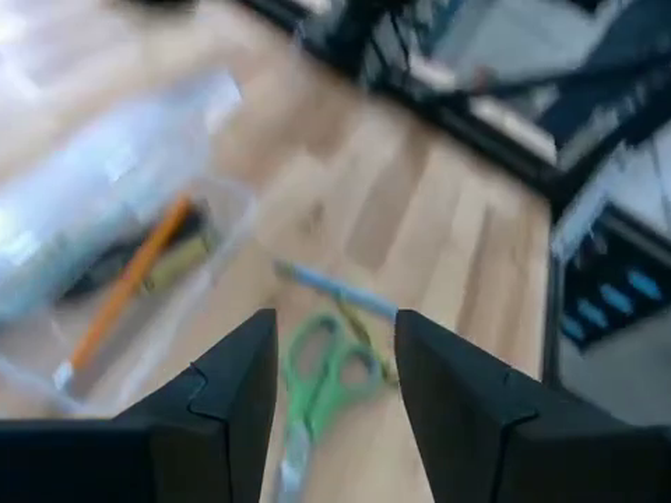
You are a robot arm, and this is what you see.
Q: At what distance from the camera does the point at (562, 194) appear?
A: 63.6cm
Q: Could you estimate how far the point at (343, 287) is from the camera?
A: 40.5cm
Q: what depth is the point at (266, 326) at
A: 9.4cm
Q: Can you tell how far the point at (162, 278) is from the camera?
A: 33.5cm
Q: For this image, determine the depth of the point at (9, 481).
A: 3.3cm
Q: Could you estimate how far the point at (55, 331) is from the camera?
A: 28.0cm
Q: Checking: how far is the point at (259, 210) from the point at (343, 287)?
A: 10.5cm
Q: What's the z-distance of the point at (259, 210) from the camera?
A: 41.8cm
